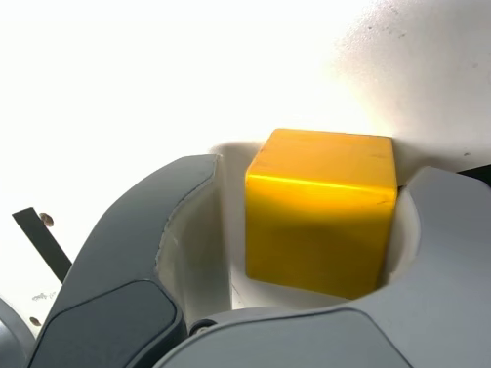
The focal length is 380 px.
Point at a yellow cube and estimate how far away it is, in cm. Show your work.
Pixel: (320, 208)
Opposite edges: (245, 207), (391, 219)
Apparent size = √((391 - 245)² + (219 - 207)²) = 146 px
Real size ≈ 3.9 cm
Distance from the camera = focal length × real size / apparent size = 380 × 3.9 / 146 = 10.2 cm
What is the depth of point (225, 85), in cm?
14.0
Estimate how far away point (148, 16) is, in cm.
13.8
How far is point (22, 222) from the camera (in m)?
0.219
